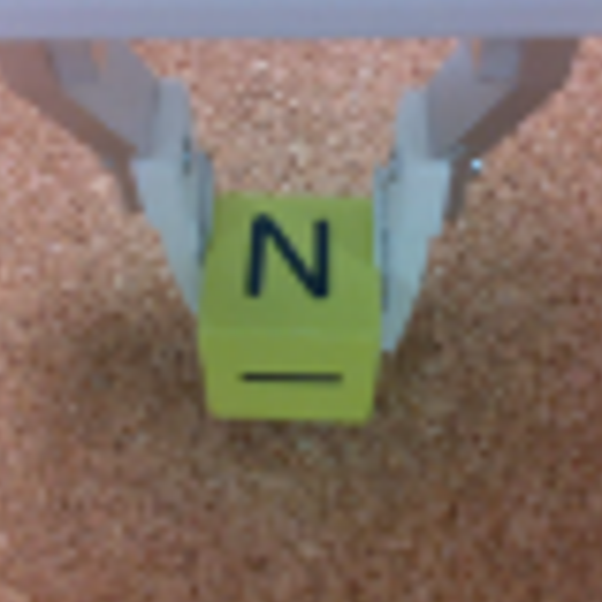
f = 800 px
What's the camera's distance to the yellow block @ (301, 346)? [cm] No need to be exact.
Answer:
Approx. 16cm
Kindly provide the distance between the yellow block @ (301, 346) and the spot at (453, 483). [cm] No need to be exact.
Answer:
Approx. 4cm
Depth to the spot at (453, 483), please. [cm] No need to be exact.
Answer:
Approx. 16cm
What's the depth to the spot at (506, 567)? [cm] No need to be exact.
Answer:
Approx. 15cm
